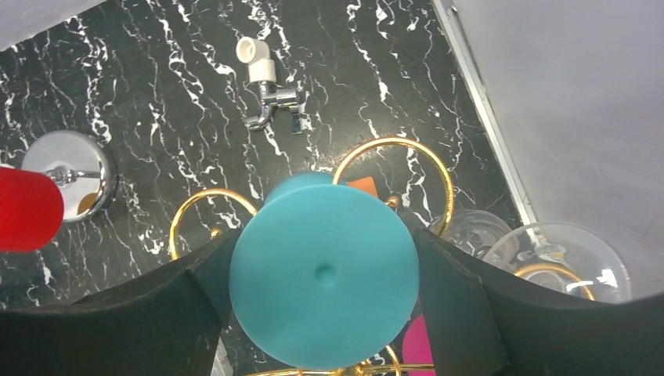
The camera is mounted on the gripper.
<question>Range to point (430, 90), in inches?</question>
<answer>I'd say 19.2 inches.</answer>
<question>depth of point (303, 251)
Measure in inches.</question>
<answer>Looks like 5.0 inches.</answer>
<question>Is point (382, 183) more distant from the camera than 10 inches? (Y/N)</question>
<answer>Y</answer>
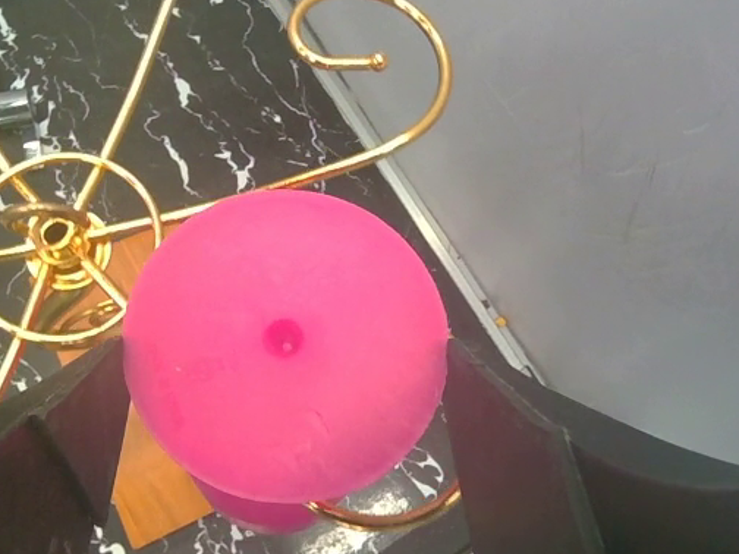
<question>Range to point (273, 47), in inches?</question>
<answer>I'd say 22.2 inches.</answer>
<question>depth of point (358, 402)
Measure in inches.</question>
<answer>Looks like 5.3 inches.</answer>
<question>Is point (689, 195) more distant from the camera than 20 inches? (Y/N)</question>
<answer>N</answer>
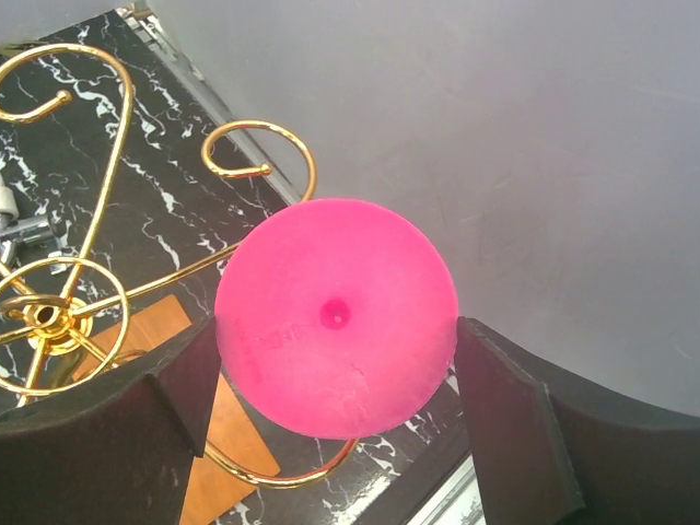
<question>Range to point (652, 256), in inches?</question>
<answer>I'd say 10.6 inches.</answer>
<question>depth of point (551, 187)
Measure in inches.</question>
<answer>Looks like 11.3 inches.</answer>
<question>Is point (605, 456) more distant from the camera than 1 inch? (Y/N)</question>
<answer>Y</answer>
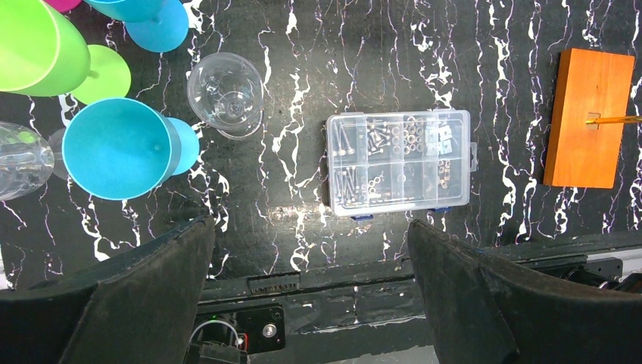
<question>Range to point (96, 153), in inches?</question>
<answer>I'd say 11.5 inches.</answer>
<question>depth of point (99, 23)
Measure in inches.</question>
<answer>Looks like 15.5 inches.</answer>
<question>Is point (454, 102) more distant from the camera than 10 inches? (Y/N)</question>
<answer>Y</answer>
